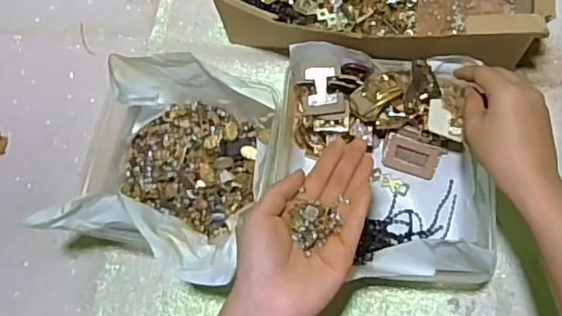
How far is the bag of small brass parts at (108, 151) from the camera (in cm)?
52.1
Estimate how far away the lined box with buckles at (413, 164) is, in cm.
52.6
